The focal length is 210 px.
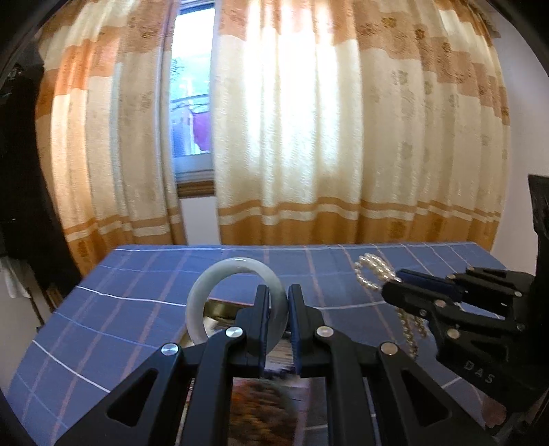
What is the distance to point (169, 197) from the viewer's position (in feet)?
2.44

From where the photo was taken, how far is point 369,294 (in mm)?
335

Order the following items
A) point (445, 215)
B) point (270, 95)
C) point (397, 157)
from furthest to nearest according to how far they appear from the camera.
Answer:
1. point (445, 215)
2. point (397, 157)
3. point (270, 95)

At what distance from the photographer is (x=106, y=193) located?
681 millimetres

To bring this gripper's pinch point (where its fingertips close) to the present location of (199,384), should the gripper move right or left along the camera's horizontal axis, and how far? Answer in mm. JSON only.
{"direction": "left", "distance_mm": 23}

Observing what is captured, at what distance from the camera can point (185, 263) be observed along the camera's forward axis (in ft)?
1.36

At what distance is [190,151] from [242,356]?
4.818ft

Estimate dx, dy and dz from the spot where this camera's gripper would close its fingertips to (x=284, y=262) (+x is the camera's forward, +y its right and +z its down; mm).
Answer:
(298, 18, 17)

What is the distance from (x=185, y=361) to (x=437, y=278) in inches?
6.35

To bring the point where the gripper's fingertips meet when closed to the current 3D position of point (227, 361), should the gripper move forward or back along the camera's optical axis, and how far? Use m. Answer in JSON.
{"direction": "back", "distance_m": 0.066}

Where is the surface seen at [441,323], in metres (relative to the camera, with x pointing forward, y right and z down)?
(0.085, 0.094, 0.049)

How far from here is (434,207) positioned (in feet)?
2.92

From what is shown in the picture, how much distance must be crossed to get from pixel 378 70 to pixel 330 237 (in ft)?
2.48

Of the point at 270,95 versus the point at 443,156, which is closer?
the point at 270,95

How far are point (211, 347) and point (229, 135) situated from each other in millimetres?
715

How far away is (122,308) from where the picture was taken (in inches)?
11.06

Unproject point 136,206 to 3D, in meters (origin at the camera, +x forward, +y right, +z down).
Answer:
(0.653, -0.519, -0.115)

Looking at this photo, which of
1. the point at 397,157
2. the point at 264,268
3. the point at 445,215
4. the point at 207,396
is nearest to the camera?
the point at 207,396

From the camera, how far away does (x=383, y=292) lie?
0.448ft

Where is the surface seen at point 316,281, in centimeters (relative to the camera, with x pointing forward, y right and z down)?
(37.3, 7.3, 8.1)

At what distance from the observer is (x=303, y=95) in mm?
607

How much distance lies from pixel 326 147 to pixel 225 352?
79.6 cm

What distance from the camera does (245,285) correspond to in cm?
36.2

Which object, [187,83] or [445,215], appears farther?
[445,215]

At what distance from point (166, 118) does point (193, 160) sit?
9.51 inches

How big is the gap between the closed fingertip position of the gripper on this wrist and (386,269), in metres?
0.09

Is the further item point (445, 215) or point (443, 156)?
point (445, 215)
